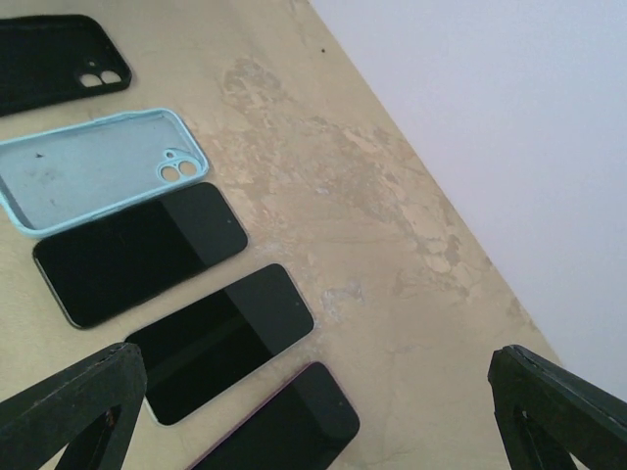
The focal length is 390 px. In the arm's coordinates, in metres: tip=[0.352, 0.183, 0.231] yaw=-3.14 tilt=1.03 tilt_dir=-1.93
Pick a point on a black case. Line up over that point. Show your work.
Black case: at (46, 51)
Spot straight below the gripper: (157, 404)
Error right in the picture ≈ -0.138 m
Error up in the picture ≈ 0.262 m
Picture right, in the arm's axes = (cos(yaw), sin(yaw)) = (cos(-3.14), sin(-3.14)) = (-1.000, -0.002)
Picture up, in the arm's axes = (-sin(yaw), cos(yaw)) = (0.002, -1.000)
Move = error right · picture right + error up · picture up = -0.138 · (-1.000, -0.002) + 0.262 · (0.002, -1.000) = (0.139, -0.262) m
Target = tip + move = (0.352, 0.183) + (0.139, -0.262) = (0.491, -0.079) m
Length of the move = √(0.139² + (-0.262)²) = 0.297 m
Lined up before moving (within 0.02 m)? 0.297 ≥ 0.02, so no
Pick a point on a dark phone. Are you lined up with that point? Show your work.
Dark phone: at (108, 264)
Spot straight below the gripper: (157, 404)
Error right in the picture ≈ -0.051 m
Error up in the picture ≈ 0.090 m
Picture right, in the arm's axes = (cos(yaw), sin(yaw)) = (cos(-3.14), sin(-3.14)) = (-1.000, -0.002)
Picture up, in the arm's axes = (-sin(yaw), cos(yaw)) = (0.002, -1.000)
Move = error right · picture right + error up · picture up = -0.051 · (-1.000, -0.002) + 0.090 · (0.002, -1.000) = (0.051, -0.090) m
Target = tip + move = (0.352, 0.183) + (0.051, -0.090) = (0.403, 0.093) m
Length of the move = √(0.051² + (-0.090)²) = 0.103 m
Lined up (within 0.02 m)? 0.103 ≥ 0.02, so no
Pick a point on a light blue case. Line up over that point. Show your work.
Light blue case: at (72, 175)
Spot straight below the gripper: (157, 404)
Error right in the picture ≈ -0.091 m
Error up in the picture ≈ 0.156 m
Picture right, in the arm's axes = (cos(yaw), sin(yaw)) = (cos(-3.14), sin(-3.14)) = (-1.000, -0.002)
Picture up, in the arm's axes = (-sin(yaw), cos(yaw)) = (0.002, -1.000)
Move = error right · picture right + error up · picture up = -0.091 · (-1.000, -0.002) + 0.156 · (0.002, -1.000) = (0.091, -0.156) m
Target = tip + move = (0.352, 0.183) + (0.091, -0.156) = (0.443, 0.027) m
Length of the move = √(0.091² + (-0.156)²) = 0.181 m
Lined up before moving (within 0.02 m)? 0.181 ≥ 0.02, so no
